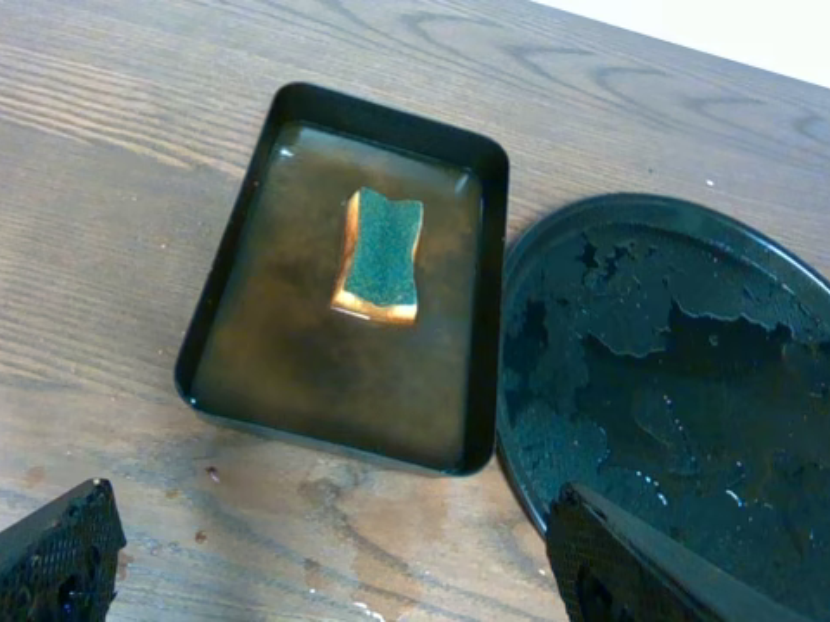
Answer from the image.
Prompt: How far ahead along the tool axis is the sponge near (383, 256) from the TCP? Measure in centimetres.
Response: The sponge near (383, 256) is 28.9 centimetres ahead.

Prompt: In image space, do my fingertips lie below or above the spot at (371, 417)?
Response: The fingertips appear below the spot at (371, 417) in the photo.

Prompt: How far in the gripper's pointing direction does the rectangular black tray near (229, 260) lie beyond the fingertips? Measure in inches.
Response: Close to 11.3 inches.

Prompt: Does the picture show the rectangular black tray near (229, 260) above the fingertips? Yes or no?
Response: Yes.

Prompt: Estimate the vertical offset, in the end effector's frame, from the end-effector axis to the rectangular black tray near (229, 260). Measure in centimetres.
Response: You'd move 6.4 centimetres down.

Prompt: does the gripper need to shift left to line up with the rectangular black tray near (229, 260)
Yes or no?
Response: yes

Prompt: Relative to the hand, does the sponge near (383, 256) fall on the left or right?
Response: I'm going with right.

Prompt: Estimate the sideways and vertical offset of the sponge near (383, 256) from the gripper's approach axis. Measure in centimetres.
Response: You'd move 3.2 centimetres right and 6.2 centimetres down.

